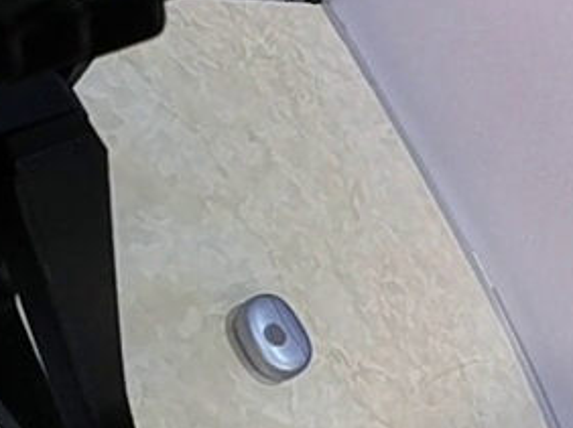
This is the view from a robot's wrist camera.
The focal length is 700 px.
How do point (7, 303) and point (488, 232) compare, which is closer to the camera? point (7, 303)
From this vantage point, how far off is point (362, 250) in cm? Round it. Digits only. 60
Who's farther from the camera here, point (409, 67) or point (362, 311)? point (409, 67)
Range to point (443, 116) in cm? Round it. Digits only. 73
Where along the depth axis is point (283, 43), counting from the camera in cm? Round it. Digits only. 70
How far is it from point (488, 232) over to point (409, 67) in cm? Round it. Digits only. 20
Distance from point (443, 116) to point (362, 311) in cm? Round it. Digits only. 27
